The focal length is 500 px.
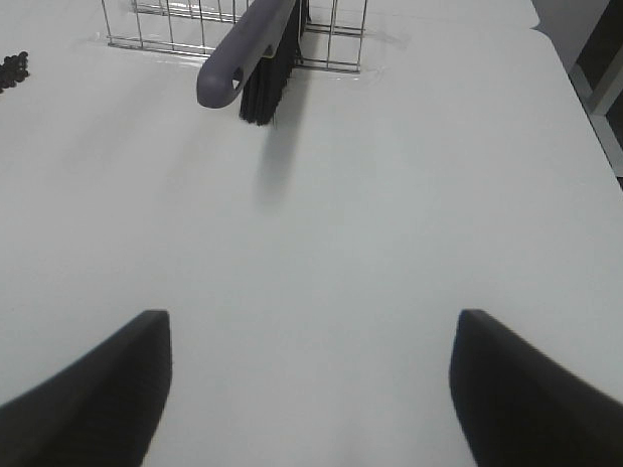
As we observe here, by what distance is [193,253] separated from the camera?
41.5 cm

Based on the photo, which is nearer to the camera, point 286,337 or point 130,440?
point 130,440

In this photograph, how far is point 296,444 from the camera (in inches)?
12.81

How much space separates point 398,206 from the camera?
1.517ft

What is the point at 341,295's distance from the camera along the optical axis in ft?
1.305

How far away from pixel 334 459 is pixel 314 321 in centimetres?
9.7

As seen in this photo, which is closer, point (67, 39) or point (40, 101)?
point (40, 101)

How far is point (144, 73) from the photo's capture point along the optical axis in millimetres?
561

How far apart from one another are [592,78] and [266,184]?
5.729 feet

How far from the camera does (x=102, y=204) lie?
1.444ft

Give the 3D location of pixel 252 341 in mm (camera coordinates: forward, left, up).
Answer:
(368, 43, -78)

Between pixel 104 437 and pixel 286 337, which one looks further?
pixel 286 337

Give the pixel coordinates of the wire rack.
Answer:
[152, 22]

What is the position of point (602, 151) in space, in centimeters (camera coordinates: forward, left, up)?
(53.1, -30.5, 8.6)

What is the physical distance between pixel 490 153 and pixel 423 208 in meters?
0.114

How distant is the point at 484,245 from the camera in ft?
1.443

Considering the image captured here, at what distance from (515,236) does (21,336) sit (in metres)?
0.401

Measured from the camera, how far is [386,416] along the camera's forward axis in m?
0.340
